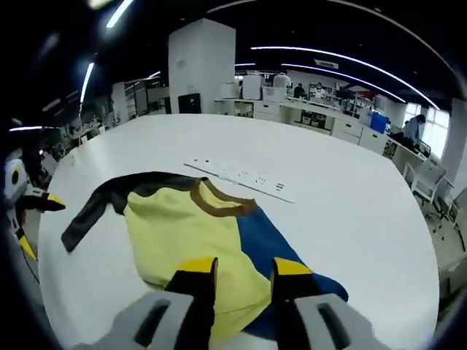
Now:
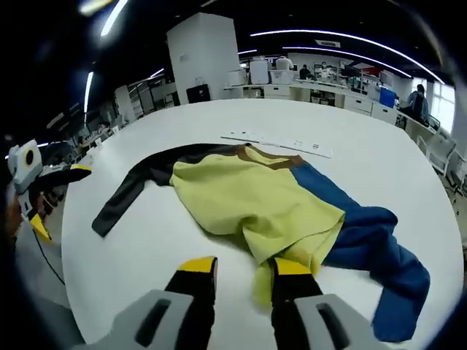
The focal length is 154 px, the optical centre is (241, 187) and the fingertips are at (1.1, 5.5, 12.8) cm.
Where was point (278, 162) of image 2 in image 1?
[228, 206]
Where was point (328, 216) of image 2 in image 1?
[256, 290]
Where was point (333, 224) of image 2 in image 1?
[258, 299]
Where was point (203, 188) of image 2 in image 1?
[147, 228]
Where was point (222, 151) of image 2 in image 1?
[177, 183]
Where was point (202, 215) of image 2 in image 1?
[142, 258]
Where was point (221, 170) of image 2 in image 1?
[165, 213]
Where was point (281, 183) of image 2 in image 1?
[221, 237]
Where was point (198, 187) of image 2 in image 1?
[144, 226]
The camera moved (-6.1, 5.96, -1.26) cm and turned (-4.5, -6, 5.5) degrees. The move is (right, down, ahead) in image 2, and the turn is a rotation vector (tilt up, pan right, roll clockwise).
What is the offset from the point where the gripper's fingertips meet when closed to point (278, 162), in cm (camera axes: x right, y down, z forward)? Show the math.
Match in image 1: (228, 206)
Lens distortion: small
With the camera's turn undone = (228, 206) rotated by (4.5, 6, -5.5) degrees = (245, 194)
Parallax in x = 245 - 278 = -33 px
Pixels from centre = 245 - 241 = 4 px
Depth = (focal length * move right - pixels from centre * move ahead) / parallax = (154 * (-6.1) - 4 * (-1.26)) / (-33) = (-939.4 - (-5.04)) / (-33) = -934.36 / (-33) = 28.3 cm
Right of the camera ~ 7.0 cm
Down from the camera ~ -4.7 cm
Offset = (right, down, depth) - fingertips = (7.0, -4.7, 28.3) - (1.1, 5.5, 12.8) = (5.9, -10.2, 15.5) cm
Is that point where the fingertips would close? no
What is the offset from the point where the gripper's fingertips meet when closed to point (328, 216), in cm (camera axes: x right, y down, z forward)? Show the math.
Match in image 1: (256, 290)
Lens distortion: too large to triangulate
Depth by eye ~ 14.8 cm
Right of the camera ~ 9.6 cm
Down from the camera ~ 3.3 cm
Offset = (right, down, depth) - fingertips = (9.6, 3.3, 14.8) - (1.1, 5.5, 12.8) = (8.5, -2.2, 2.0) cm
Is that point where the fingertips would close? no
